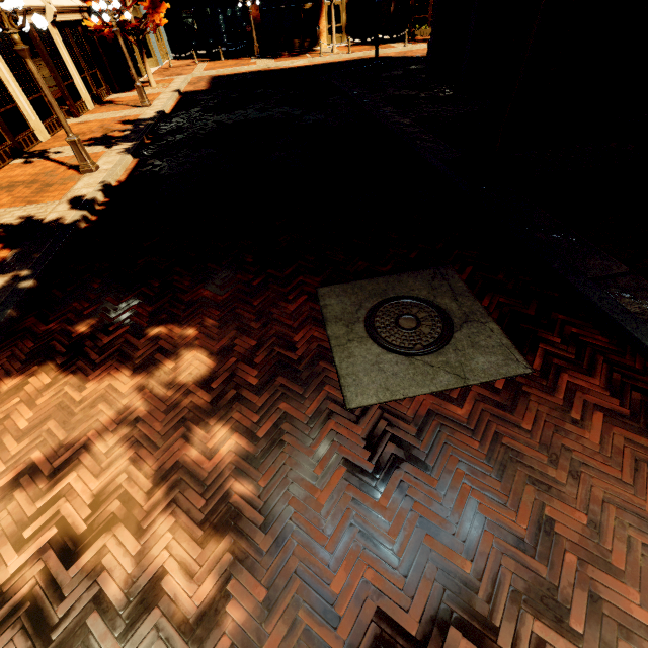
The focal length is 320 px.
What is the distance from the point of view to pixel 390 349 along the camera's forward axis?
3832mm

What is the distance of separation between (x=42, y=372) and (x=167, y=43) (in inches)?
1483

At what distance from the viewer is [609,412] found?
310cm

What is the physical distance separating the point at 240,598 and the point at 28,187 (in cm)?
1089

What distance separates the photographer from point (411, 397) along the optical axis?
337cm

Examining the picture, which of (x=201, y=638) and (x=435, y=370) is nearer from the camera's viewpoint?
(x=201, y=638)

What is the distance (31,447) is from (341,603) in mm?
3359

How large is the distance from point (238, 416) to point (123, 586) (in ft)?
4.96

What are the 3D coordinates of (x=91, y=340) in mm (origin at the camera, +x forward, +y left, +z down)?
(4359, 3126, 225)

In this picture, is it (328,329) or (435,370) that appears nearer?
(435,370)

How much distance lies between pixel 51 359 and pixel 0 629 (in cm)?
279

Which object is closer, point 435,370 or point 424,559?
point 424,559

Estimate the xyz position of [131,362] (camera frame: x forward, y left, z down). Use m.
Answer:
(4.02, 2.39, 0.48)

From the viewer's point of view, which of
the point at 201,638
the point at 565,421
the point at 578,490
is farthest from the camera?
the point at 565,421

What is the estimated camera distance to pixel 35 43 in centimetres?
1238

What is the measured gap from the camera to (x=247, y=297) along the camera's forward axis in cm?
475

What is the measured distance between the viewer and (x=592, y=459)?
281 cm

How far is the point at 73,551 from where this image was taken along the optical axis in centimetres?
263

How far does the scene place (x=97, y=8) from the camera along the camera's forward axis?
489 inches

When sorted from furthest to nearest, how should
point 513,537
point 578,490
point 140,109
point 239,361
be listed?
point 140,109 > point 239,361 > point 578,490 > point 513,537

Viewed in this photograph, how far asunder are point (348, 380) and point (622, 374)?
2.84 m

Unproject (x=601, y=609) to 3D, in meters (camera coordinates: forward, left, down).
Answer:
(2.15, -1.85, 1.89)

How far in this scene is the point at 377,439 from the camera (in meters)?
3.08
